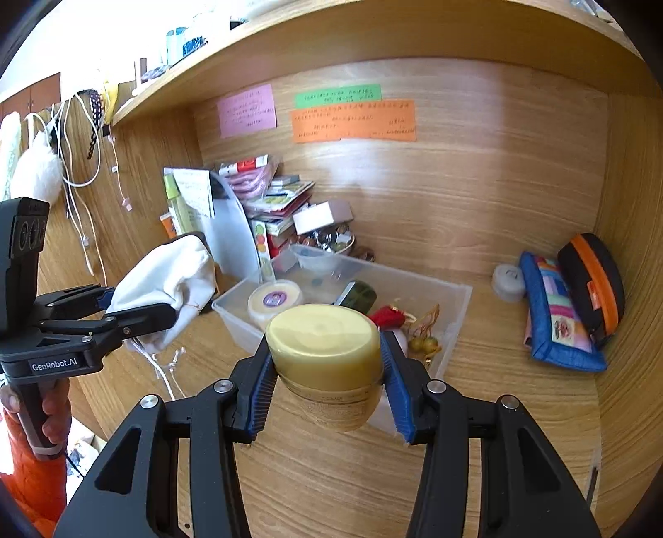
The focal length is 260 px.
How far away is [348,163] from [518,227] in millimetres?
295

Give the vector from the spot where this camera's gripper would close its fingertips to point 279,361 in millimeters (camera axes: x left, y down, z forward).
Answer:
(20, -3, -34)

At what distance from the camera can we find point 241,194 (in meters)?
0.395

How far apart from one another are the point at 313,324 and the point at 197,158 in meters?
0.574

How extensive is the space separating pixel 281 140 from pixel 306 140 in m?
0.053

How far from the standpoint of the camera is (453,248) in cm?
38.7

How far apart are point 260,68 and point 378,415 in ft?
1.418

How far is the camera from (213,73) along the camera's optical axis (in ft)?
0.734

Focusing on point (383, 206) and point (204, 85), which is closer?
point (204, 85)

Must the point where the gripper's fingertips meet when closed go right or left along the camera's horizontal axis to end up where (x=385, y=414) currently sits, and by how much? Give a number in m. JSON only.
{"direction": "right", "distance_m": 0.047}

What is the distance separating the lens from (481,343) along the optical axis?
0.276 meters

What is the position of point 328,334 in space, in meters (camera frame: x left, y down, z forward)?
(0.000, 0.023, 0.099)

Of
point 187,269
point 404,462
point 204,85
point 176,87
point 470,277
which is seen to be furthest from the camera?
point 470,277

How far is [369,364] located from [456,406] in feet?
0.123

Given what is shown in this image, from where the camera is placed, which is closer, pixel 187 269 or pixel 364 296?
pixel 187 269

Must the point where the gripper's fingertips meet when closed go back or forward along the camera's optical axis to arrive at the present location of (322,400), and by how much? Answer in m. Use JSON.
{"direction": "back", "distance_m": 0.035}

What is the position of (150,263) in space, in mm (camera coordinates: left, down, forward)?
(121, -8, 143)

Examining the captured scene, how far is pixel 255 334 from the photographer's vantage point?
9.52 inches

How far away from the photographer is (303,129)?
1.262 ft

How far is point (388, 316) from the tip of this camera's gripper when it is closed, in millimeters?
139

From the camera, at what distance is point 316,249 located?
0.363 m

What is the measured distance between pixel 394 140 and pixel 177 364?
17.86 inches

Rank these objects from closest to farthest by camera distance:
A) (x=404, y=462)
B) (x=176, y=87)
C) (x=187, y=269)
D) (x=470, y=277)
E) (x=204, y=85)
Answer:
(x=187, y=269)
(x=404, y=462)
(x=176, y=87)
(x=204, y=85)
(x=470, y=277)

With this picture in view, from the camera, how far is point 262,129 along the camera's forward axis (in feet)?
1.349

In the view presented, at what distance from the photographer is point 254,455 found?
198 mm

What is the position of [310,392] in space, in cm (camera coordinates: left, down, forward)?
(0.7, 4.6, 9.3)
